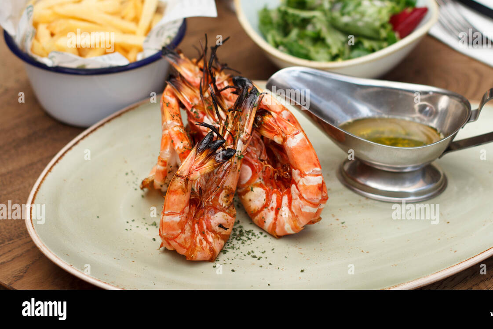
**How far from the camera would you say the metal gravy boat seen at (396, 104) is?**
21.4 inches.

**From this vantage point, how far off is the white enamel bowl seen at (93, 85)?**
21.6 inches.

